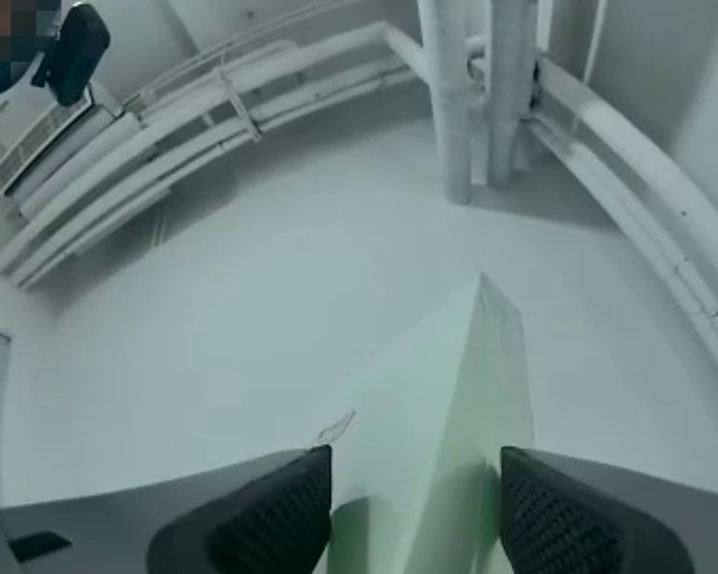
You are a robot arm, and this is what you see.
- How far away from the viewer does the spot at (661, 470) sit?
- Estimated at 63.2 cm.
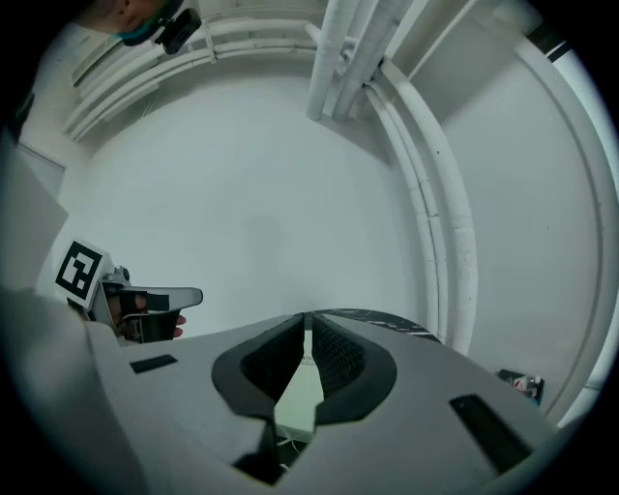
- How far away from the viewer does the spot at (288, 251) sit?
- Estimated at 78.9 cm.
